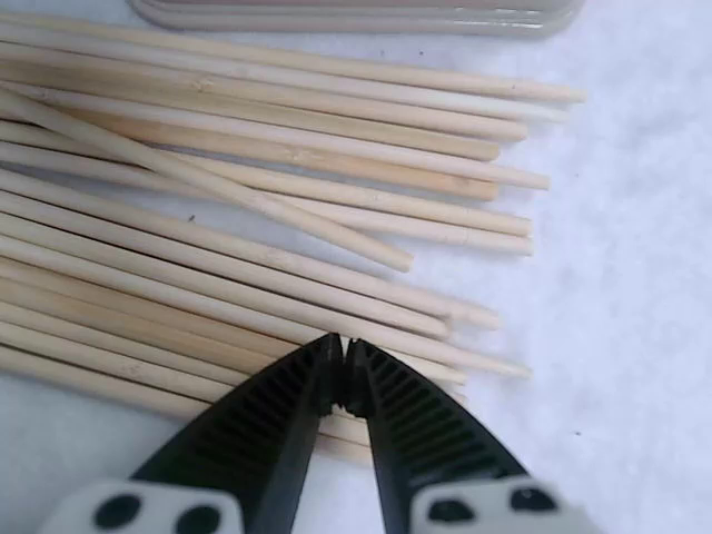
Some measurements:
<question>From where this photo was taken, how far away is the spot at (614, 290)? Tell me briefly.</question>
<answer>The camera is separated from the spot at (614, 290) by 167 mm.</answer>
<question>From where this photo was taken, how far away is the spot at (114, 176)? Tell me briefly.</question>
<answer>The camera is separated from the spot at (114, 176) by 155 mm.</answer>
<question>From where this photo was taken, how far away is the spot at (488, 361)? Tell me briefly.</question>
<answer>The camera is separated from the spot at (488, 361) by 154 mm.</answer>
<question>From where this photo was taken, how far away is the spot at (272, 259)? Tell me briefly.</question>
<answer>The camera is separated from the spot at (272, 259) by 153 mm.</answer>
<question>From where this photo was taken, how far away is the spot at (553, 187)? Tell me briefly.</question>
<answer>The camera is separated from the spot at (553, 187) by 170 mm.</answer>
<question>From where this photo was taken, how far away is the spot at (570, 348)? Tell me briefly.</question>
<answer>The camera is separated from the spot at (570, 348) by 164 mm.</answer>
